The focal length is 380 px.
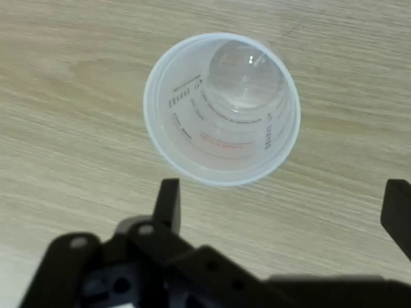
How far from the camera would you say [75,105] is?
358 mm

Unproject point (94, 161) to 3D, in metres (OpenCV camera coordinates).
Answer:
(-0.110, 0.008, 0.378)

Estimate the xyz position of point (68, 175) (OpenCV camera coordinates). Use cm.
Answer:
(-14.1, 2.2, 39.1)

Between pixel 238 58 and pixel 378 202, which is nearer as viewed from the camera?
pixel 238 58

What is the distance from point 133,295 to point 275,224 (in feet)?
0.870

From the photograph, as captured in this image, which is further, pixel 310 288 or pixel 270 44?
pixel 270 44

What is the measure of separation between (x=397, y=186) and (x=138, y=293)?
0.106 m

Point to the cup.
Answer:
(227, 155)

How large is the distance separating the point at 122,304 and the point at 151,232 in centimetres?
2.5

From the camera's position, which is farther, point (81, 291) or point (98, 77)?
point (98, 77)

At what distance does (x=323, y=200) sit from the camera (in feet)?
1.129

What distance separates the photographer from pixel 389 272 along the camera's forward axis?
14.14 inches

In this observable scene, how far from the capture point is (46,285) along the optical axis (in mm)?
90

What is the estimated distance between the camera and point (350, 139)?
1.037 feet

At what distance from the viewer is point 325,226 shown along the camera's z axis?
1.162ft

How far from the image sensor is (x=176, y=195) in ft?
0.455

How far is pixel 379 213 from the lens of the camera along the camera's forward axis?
0.337m

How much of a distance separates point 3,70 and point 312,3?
285 millimetres
